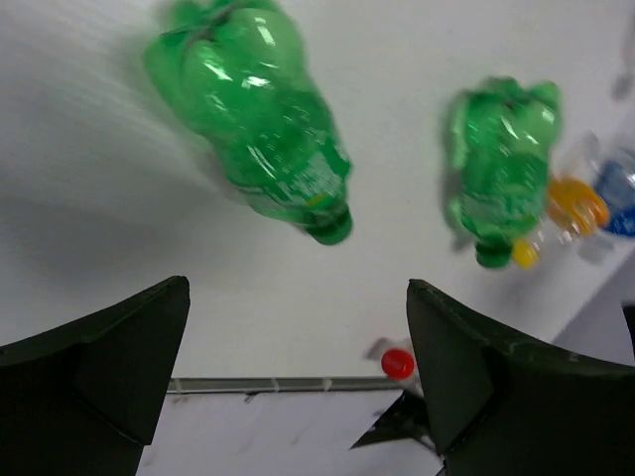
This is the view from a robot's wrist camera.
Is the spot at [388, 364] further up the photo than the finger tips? No.
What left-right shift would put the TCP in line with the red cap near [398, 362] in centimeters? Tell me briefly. Maybe 9.1 centimetres to the right.
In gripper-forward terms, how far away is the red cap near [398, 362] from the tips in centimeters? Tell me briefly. Approximately 6.8 centimetres.
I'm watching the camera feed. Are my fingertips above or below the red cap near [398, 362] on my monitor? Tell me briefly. In the photo, the fingertips are above the red cap near [398, 362].
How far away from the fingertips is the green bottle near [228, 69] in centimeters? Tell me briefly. About 8.4 centimetres.
